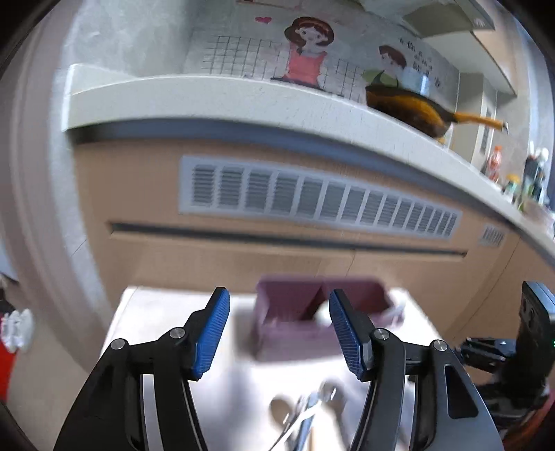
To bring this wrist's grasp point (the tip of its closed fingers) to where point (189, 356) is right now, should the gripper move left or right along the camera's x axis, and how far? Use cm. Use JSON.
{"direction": "left", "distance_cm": 3.2}

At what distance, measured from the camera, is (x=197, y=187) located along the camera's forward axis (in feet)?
0.880

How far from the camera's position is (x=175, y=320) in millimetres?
279

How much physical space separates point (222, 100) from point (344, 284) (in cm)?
28.5

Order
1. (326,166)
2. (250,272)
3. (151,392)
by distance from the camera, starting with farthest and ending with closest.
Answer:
(250,272) → (326,166) → (151,392)

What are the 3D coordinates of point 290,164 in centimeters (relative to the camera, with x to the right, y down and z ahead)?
(1.6, -9.4, 27.3)

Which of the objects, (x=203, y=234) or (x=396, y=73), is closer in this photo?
(x=203, y=234)

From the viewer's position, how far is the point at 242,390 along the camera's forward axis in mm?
211

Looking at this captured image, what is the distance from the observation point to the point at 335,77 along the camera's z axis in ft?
2.150

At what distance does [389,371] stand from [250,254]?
294 mm

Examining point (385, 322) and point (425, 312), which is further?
point (425, 312)

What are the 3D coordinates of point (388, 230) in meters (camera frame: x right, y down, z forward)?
(0.200, -0.008, 0.353)

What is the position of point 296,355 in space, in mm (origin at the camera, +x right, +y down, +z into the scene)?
(23, 156, 245)

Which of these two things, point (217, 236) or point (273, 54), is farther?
point (273, 54)

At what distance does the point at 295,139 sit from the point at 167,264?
278 mm

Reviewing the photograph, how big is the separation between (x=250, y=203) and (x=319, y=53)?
0.754 metres

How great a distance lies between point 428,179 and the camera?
12.36 inches

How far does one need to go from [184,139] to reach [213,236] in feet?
0.496

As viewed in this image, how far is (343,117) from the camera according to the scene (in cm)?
22.6

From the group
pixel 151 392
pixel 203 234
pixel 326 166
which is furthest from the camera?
pixel 203 234

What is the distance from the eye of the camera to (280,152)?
0.865 ft

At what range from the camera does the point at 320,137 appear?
262mm

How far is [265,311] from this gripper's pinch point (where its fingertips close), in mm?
94

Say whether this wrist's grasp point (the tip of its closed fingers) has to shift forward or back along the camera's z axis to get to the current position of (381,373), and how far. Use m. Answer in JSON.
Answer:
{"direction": "back", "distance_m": 0.078}

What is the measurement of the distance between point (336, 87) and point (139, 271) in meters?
0.887

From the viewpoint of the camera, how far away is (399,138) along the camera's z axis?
0.806ft

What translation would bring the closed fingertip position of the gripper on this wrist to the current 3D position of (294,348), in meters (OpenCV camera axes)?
(0.020, 0.102, 0.101)
